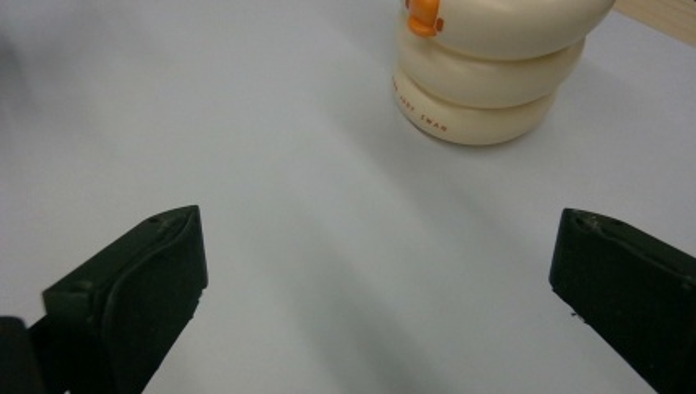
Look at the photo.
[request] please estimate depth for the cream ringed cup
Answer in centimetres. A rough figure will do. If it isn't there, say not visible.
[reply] 17cm.
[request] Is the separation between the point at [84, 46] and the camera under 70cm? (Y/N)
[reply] Y.
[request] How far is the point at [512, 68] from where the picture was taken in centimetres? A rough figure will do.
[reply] 17cm.
